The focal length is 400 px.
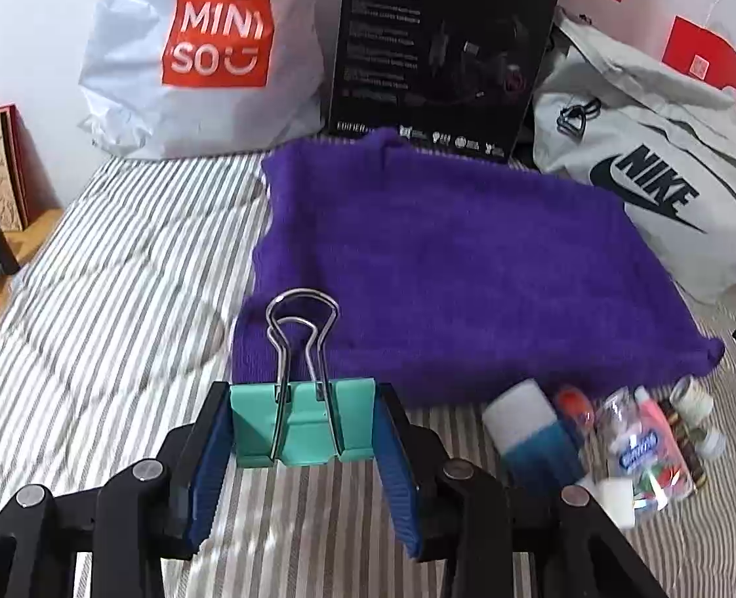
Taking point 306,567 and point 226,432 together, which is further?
point 306,567

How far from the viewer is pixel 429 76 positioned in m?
0.35

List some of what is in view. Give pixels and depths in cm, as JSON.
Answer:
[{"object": "teal binder clip", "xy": [304, 430], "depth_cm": 10.9}, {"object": "striped bedspread", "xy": [124, 295], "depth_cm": 23.0}]

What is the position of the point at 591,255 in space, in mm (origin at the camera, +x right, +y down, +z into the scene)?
(211, -39, 335)

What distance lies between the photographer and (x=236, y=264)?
264mm

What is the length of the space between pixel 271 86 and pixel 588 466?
14.23 inches

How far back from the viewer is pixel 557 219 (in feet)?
1.18

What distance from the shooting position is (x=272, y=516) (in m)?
0.16

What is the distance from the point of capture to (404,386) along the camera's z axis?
0.20m

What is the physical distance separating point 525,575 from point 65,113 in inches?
28.00

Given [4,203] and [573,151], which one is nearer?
[573,151]

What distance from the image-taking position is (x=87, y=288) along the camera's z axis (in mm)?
227

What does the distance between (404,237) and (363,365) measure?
0.14 m

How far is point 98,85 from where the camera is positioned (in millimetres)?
270

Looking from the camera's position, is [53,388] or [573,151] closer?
[53,388]

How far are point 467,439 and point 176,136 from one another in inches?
13.06

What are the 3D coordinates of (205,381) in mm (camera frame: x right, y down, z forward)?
(-87, 46, 204)

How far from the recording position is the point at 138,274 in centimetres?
24.4
